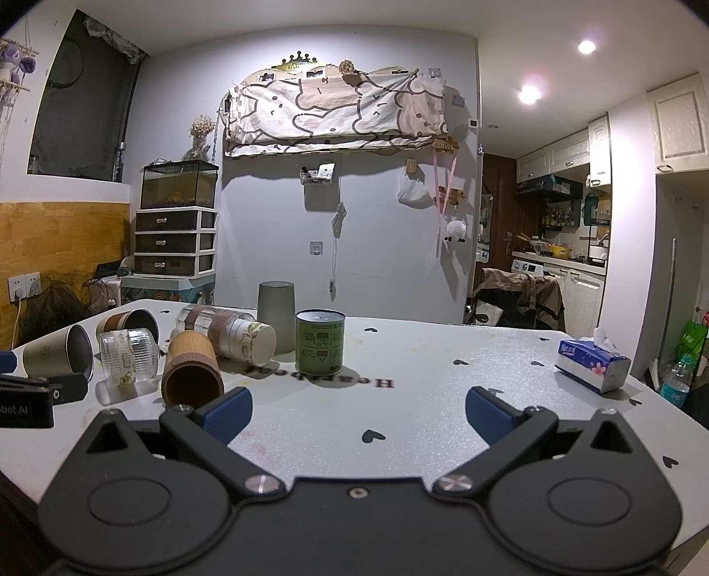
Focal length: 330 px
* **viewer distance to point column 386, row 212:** 1.34 m.
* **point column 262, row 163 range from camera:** 1.31 m.
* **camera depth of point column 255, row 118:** 1.23 m.
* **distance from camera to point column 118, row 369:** 0.33 m.
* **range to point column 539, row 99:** 1.60 m.
